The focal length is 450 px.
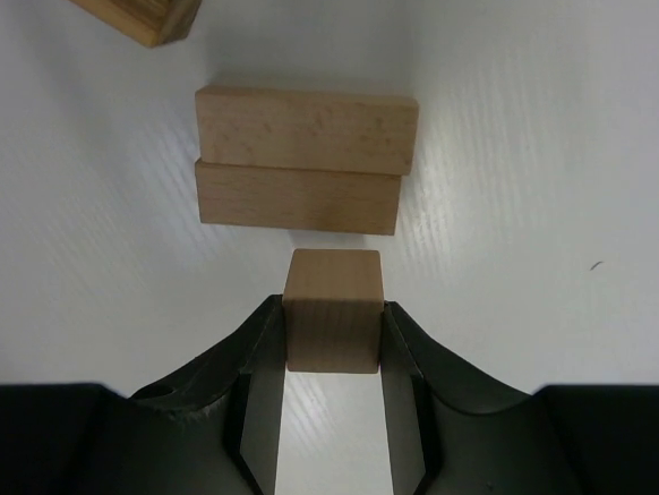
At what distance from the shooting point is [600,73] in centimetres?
14.9

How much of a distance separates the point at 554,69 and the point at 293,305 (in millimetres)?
118

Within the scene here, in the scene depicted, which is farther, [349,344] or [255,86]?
[255,86]

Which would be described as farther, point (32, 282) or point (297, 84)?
point (32, 282)

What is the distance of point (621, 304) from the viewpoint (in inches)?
7.70

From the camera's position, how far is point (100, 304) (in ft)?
0.69

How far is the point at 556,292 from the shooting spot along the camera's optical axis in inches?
7.65

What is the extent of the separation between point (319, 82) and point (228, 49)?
0.03 meters

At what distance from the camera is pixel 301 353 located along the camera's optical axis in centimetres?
13.8

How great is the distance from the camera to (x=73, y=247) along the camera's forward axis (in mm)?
196

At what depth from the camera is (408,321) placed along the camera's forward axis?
0.12 meters

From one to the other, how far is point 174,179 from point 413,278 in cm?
10.7

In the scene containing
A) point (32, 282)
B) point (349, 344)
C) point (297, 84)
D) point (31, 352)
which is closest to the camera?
point (349, 344)

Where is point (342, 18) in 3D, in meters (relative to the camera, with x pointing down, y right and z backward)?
(-0.075, 0.004, -0.146)

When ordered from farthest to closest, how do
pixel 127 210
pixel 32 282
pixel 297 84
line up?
pixel 32 282 → pixel 127 210 → pixel 297 84

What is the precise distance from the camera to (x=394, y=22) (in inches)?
5.72

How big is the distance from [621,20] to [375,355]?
13.3cm

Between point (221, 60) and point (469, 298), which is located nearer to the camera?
point (221, 60)

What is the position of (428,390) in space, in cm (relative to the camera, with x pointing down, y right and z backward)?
(2.4, 1.7, -7.5)

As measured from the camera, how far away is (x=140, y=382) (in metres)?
0.24

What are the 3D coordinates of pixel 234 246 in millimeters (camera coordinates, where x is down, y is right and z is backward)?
(0, -40, -191)

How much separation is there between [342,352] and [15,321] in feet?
0.58

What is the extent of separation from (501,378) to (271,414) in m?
0.15
